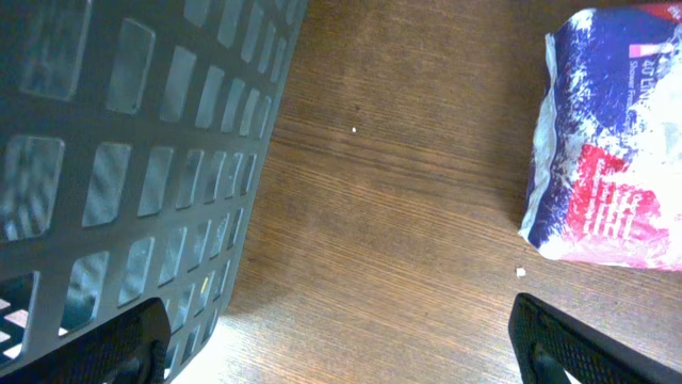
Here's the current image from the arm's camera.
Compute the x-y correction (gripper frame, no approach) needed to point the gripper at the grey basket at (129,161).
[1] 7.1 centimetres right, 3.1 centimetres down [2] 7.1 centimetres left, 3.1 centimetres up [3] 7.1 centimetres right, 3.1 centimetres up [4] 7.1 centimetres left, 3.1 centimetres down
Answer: 2
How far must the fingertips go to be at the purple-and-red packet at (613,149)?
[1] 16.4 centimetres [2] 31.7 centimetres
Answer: 1
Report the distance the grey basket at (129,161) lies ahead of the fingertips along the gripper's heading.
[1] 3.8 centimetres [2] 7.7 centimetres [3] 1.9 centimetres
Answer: 1
